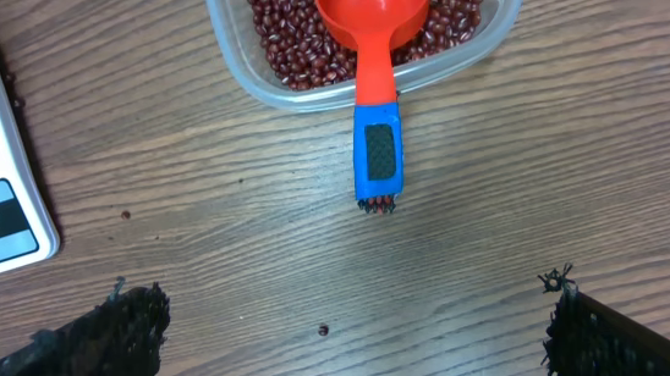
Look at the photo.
TCP lateral offset to the stray bean at [324, 330] = 2.9 cm left
approach-axis distance from the fingertips to the red scoop at [369, 3] = 19.0 cm
fingers-to-stray bean at [324, 330] vertical offset, gripper frame = 15.5 cm down
